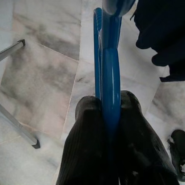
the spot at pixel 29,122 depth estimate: 0.67 m
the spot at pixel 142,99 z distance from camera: 0.66 m
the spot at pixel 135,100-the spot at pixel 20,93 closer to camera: The spot at pixel 135,100
